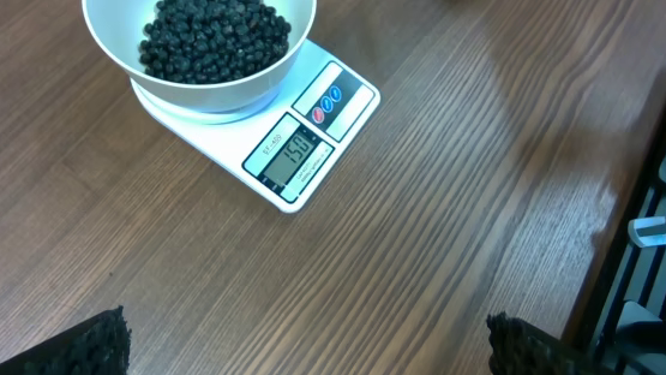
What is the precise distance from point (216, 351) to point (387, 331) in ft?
0.452

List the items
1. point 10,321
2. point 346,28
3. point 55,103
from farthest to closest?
point 346,28 > point 55,103 > point 10,321

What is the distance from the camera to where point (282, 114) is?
34.7 centimetres

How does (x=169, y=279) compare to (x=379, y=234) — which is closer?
(x=169, y=279)

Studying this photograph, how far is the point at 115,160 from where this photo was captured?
0.334 meters

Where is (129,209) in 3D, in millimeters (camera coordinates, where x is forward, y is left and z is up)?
(322, 173, -19)

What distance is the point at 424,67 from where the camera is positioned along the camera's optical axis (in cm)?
41.5

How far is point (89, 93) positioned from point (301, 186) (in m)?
0.217

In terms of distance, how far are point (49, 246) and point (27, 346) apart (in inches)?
2.96

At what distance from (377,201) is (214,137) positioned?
0.154m

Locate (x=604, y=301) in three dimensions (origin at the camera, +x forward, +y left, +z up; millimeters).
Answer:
(341, -235, -98)

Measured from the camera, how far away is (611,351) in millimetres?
326

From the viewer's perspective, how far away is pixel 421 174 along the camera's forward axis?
37.3 cm

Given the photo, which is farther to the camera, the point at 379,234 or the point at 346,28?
the point at 346,28

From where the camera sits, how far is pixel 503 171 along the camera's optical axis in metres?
0.388

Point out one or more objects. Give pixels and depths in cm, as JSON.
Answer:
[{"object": "dark rack", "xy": [653, 207], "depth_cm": 38.4}]

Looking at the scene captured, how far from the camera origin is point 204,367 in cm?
29.1

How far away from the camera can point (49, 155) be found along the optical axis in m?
0.327
